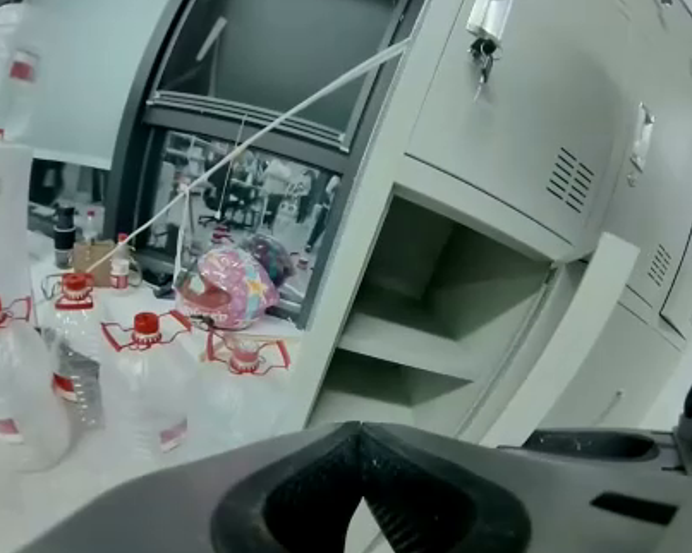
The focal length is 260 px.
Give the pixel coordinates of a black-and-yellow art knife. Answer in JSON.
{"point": null}
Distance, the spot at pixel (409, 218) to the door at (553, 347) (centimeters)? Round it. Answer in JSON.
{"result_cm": 48}
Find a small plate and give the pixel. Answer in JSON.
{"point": null}
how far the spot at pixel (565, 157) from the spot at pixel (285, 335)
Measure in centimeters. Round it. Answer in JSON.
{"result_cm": 94}
